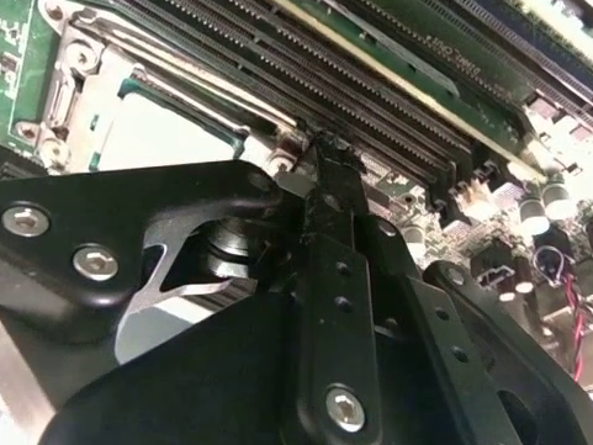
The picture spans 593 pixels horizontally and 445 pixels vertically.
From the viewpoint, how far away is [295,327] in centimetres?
7.7

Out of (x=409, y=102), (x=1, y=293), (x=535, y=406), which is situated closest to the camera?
(x=1, y=293)

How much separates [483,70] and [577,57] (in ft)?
0.07

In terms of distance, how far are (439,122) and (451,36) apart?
0.03 m

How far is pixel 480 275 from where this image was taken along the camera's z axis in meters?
0.18

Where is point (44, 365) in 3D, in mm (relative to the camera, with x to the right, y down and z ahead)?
(-33, 19, 65)

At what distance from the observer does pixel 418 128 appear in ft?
0.47

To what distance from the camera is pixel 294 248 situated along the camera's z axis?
0.11 m

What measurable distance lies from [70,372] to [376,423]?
1.60 inches

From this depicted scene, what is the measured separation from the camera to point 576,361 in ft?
0.58

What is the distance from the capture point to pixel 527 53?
0.378ft

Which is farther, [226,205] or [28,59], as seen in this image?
[28,59]

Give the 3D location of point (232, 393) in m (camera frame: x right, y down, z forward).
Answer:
(-0.009, 0.023, 0.066)

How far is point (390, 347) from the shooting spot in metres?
0.09

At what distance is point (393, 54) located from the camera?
4.77 inches

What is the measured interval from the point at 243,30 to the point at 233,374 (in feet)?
0.32

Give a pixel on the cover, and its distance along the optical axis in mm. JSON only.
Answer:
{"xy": [88, 67], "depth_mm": 143}

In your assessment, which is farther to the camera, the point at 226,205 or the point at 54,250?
the point at 226,205
